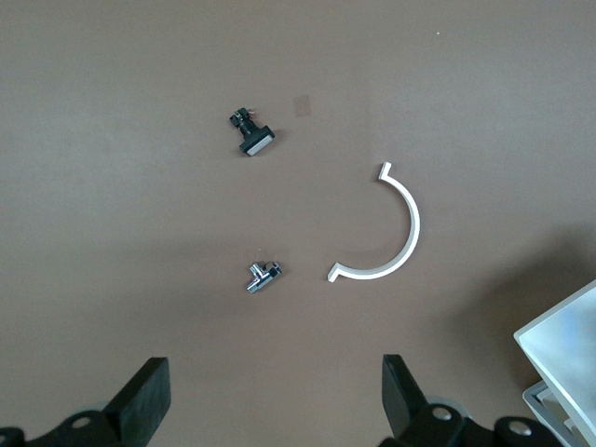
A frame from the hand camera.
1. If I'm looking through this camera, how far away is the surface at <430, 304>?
558 mm.
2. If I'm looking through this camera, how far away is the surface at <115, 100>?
533 mm.
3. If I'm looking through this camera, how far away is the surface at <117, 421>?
111 mm.
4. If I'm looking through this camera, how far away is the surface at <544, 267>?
542 mm.
